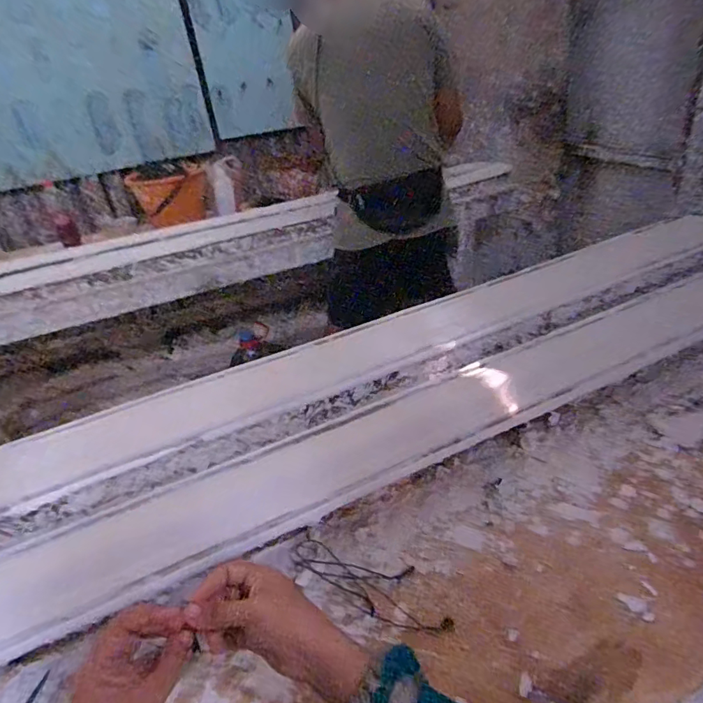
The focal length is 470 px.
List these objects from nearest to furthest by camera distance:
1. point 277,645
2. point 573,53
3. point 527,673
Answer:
point 277,645, point 527,673, point 573,53

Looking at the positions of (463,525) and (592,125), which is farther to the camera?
(592,125)

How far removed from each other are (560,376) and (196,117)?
2.06m

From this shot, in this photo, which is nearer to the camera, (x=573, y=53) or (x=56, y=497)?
(x=56, y=497)

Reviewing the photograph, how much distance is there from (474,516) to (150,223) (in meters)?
1.55

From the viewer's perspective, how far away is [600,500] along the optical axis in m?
0.55

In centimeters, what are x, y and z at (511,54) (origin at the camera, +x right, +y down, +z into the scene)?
(66.3, -122.7, 195.9)

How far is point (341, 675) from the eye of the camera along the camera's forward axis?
351mm

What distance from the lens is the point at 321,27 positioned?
207.6cm

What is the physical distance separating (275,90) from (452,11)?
880 millimetres

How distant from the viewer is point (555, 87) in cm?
188.3

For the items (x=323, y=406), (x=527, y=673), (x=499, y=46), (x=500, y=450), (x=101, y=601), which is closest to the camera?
(x=527, y=673)

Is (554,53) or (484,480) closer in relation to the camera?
(484,480)

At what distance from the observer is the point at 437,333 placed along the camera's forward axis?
870mm

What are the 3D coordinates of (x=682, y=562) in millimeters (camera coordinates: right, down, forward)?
(341, 218, 489)

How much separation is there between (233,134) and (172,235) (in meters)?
0.89

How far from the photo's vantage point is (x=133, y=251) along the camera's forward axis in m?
1.51

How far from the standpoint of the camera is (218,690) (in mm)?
425

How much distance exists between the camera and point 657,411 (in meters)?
0.65

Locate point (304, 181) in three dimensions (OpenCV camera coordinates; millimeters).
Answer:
(-186, -673, 1876)

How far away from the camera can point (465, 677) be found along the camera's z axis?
0.41m

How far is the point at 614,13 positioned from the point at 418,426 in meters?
1.80

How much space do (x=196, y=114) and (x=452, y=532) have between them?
85.51 inches
